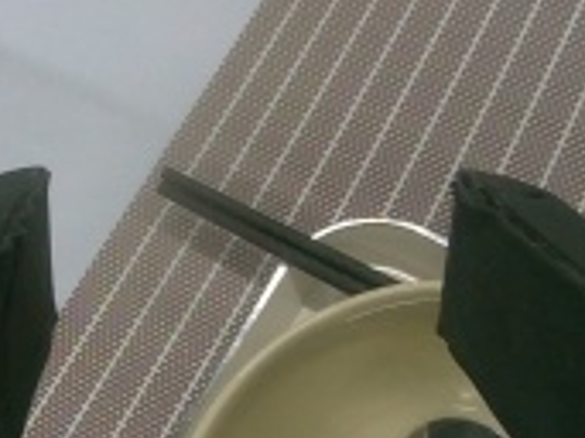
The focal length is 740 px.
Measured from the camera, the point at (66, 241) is 0.245 m away.
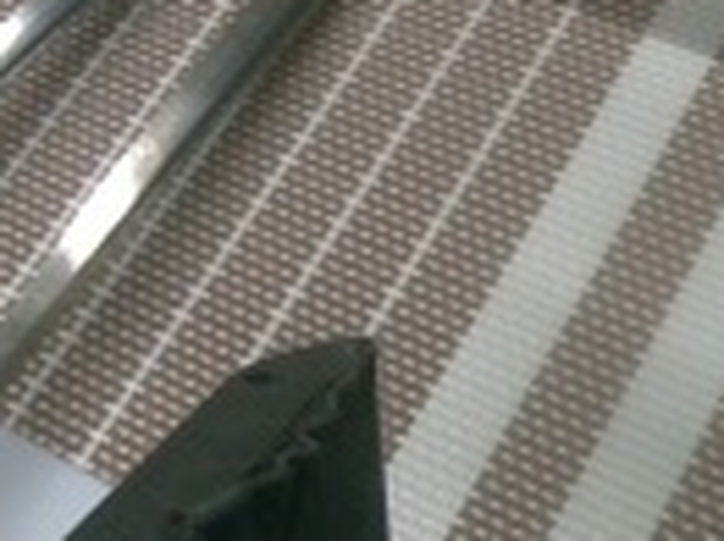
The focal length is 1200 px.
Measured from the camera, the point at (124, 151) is 0.189 m away.
